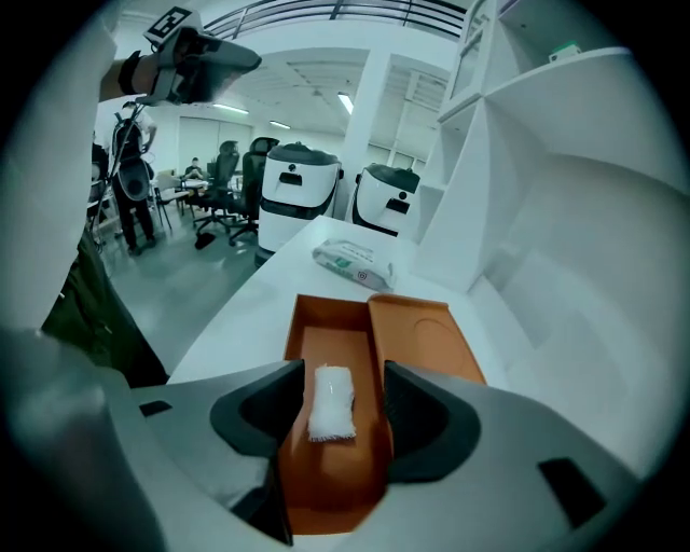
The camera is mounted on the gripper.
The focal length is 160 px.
Distance of the surface at [322, 182] from camera < 2 metres?
Yes

Distance of the surface at [400, 349] from camera < 0.095 metres?
No

Distance of the surface at [350, 319] from camera < 0.15 metres?
No

Distance of the surface at [230, 291] from camera < 3 metres?
Yes

Distance of the surface at [426, 294] from camera < 0.5 metres?
Yes

Distance of the surface at [401, 214] from camera < 0.6 metres?
No

Any idea how far the surface at [400, 349] is from the surface at [426, 294], in meters?
0.269 metres

